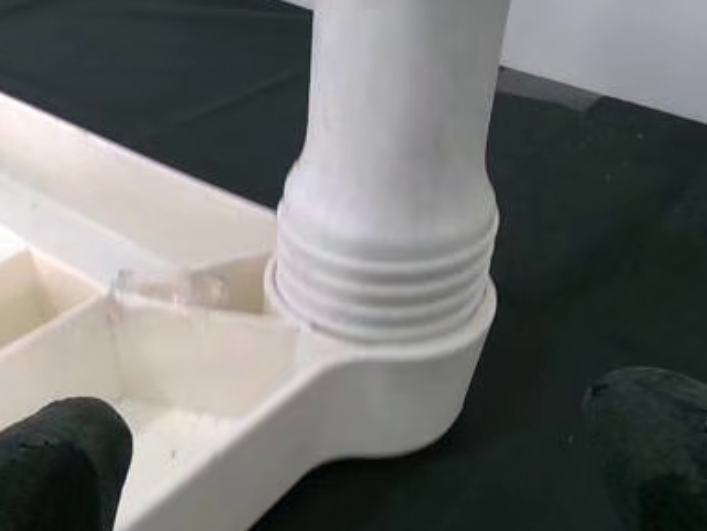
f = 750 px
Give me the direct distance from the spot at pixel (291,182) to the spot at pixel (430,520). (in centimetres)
I'd say 8.5 centimetres.
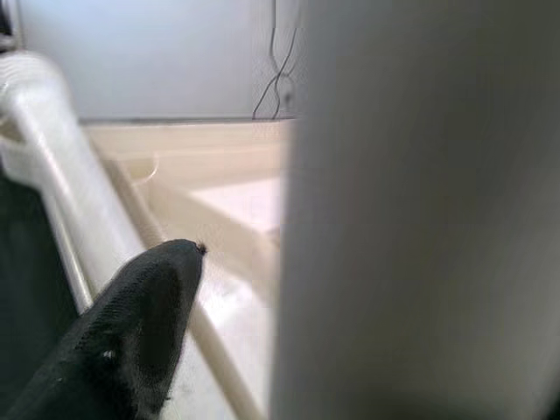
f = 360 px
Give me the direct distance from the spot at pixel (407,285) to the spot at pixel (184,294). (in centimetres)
I'd say 4.9 centimetres.
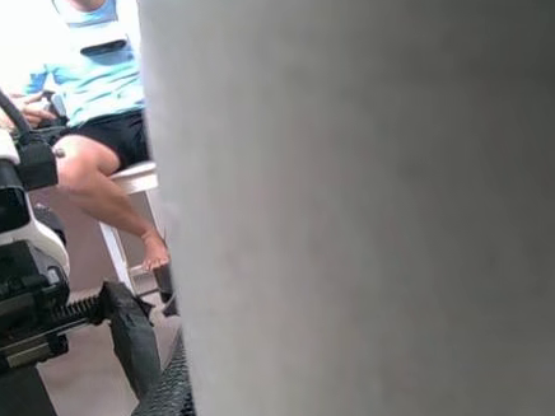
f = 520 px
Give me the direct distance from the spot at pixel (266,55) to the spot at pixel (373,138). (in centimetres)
I'd say 1.1 centimetres.
